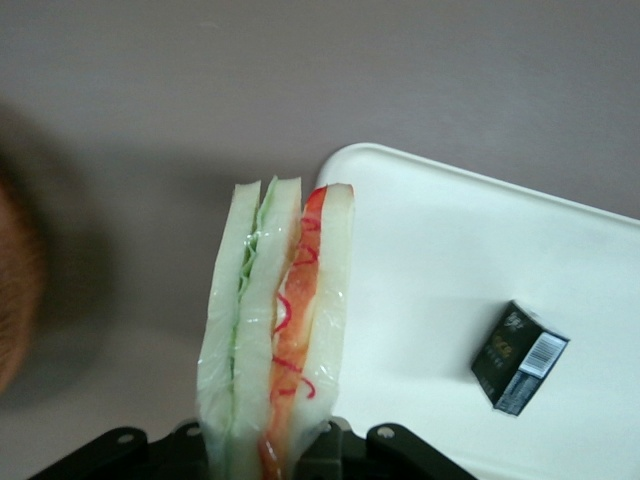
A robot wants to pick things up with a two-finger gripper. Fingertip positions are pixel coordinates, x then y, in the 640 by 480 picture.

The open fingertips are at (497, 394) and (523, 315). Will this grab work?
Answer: No

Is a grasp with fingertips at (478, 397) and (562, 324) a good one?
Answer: Yes

